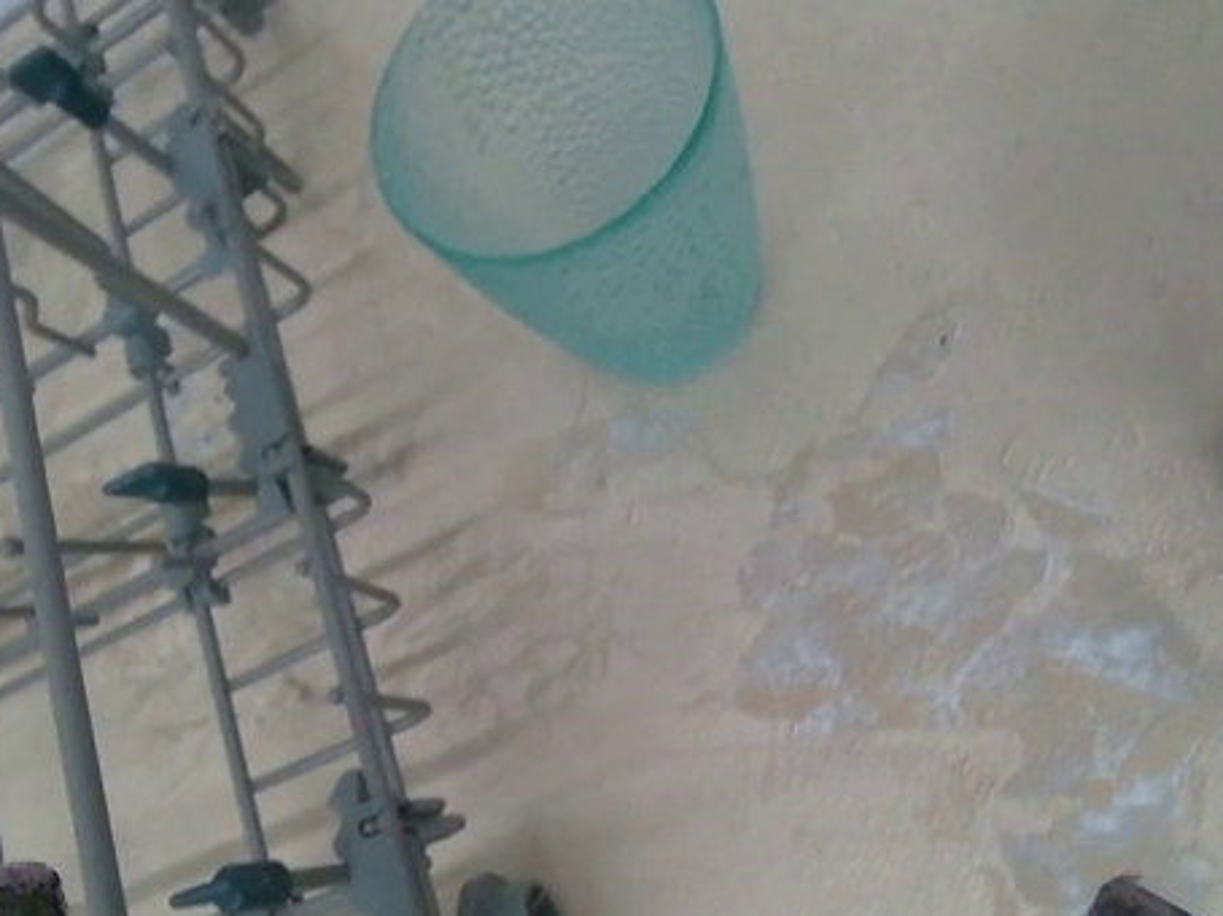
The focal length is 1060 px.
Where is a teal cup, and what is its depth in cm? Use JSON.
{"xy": [577, 179], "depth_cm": 28.6}
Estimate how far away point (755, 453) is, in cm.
28.4
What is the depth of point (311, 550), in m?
0.23
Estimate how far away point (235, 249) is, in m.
0.26
